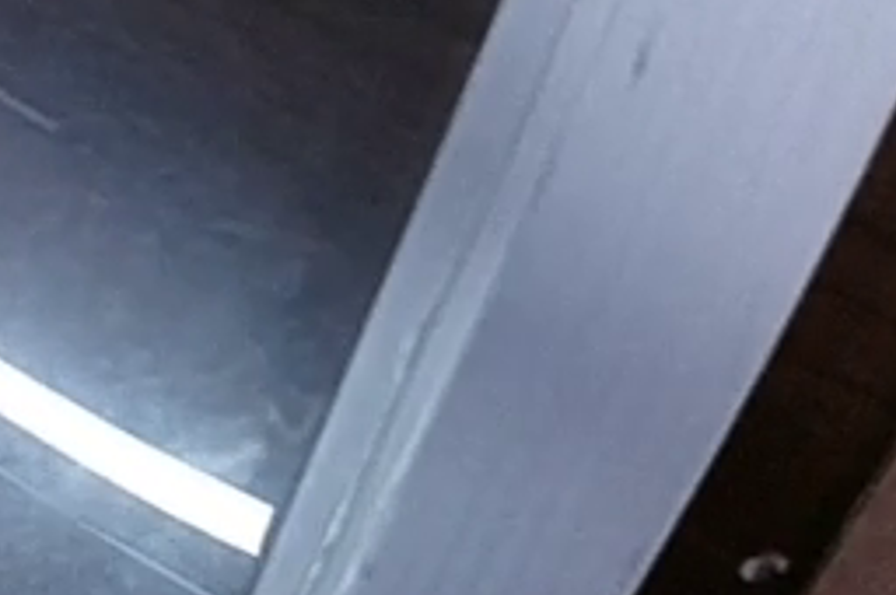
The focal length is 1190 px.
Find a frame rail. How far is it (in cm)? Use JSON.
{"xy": [610, 355], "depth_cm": 6.8}
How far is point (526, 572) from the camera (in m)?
0.073
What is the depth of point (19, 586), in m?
0.093
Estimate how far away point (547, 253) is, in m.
0.067
